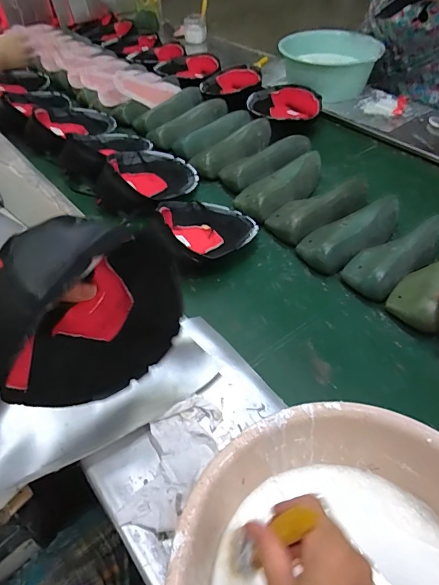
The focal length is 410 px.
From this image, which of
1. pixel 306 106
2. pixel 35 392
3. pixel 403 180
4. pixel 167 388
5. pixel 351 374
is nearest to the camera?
pixel 35 392

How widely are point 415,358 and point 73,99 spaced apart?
1.280m

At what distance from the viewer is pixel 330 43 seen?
4.489 ft

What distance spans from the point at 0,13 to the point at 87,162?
125.3 cm

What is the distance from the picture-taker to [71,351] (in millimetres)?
416

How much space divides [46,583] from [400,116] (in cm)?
134.0

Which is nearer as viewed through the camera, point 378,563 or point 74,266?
point 74,266

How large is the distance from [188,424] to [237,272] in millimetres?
344

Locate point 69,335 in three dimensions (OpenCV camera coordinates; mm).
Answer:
(-150, 43, 415)

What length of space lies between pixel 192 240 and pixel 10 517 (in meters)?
0.525

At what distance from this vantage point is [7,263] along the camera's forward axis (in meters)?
0.330

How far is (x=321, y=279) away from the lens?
0.777m

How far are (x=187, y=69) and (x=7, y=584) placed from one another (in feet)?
4.916

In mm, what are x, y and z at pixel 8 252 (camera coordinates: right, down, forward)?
(-169, -32, 333)

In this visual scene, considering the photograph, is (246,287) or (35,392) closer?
(35,392)

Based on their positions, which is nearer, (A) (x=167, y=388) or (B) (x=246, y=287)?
(A) (x=167, y=388)

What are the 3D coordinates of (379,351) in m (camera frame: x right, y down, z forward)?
(0.256, 0.094, 0.663)

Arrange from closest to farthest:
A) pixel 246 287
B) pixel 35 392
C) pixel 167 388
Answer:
pixel 35 392, pixel 167 388, pixel 246 287

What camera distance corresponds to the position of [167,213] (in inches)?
33.03

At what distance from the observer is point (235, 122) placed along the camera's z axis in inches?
42.76

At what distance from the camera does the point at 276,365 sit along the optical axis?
0.641 m

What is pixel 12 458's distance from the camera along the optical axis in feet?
1.609

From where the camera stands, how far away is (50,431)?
1.706 feet
